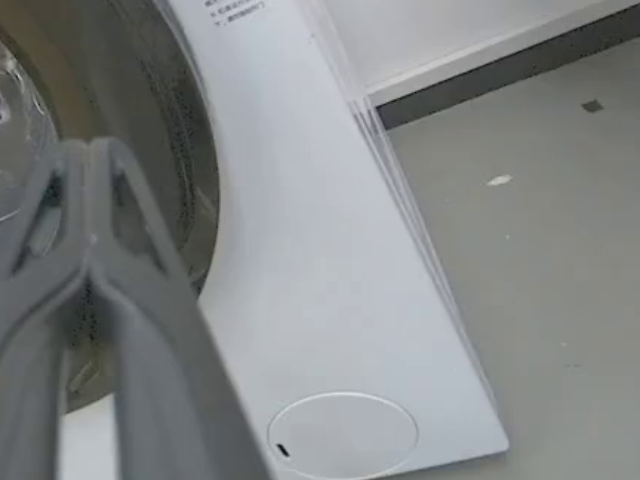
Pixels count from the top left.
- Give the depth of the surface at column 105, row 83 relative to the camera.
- 384 mm
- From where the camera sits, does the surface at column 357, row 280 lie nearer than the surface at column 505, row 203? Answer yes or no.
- yes
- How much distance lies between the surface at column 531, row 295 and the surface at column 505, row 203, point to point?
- 136 mm
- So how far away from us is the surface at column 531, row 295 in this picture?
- 806 mm
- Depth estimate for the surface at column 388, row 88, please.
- 1018 mm
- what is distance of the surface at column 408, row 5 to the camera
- 951 mm
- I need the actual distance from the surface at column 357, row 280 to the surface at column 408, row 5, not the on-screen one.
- 530 mm
